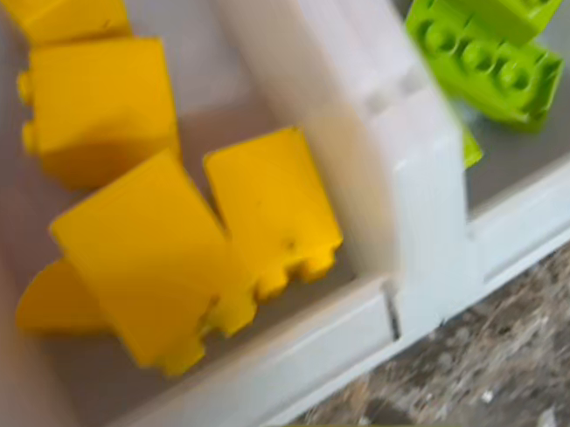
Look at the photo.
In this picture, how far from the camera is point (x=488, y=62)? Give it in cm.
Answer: Close to 22.2 cm.
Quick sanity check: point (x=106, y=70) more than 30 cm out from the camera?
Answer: No
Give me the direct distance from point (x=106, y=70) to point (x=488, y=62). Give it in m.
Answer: About 0.138 m.
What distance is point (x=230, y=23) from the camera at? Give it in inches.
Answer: About 8.8 in from the camera.
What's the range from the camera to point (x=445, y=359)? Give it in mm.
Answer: 208 mm.
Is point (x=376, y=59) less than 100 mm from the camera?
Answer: No
